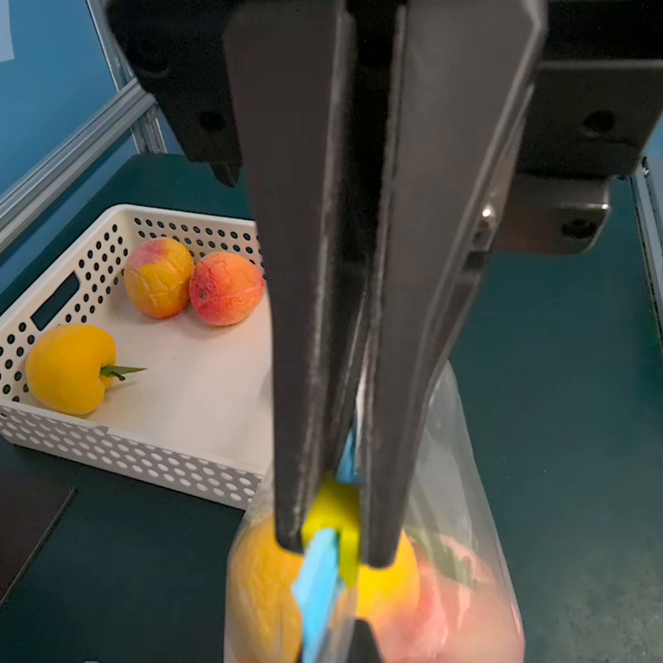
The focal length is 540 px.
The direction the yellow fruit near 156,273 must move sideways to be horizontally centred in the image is right.
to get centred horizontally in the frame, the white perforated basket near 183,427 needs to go right.
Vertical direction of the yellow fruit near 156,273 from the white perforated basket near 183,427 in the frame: up
